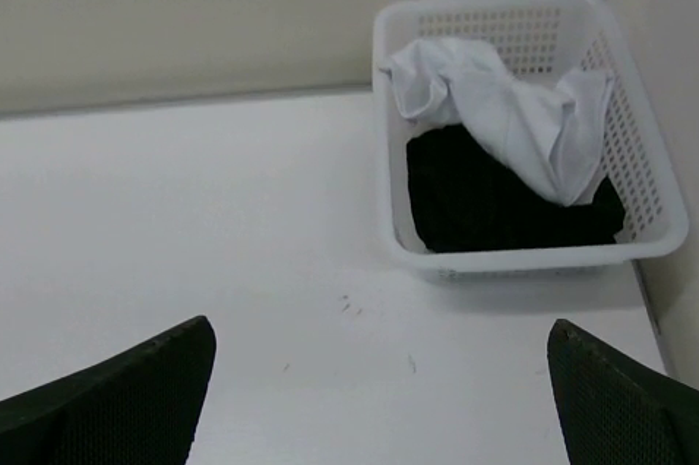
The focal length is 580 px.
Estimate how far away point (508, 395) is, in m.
0.522
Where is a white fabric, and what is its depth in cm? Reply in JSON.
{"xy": [540, 129], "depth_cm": 54.7}
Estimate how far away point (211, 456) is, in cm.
50.1
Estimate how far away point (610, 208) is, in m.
0.567
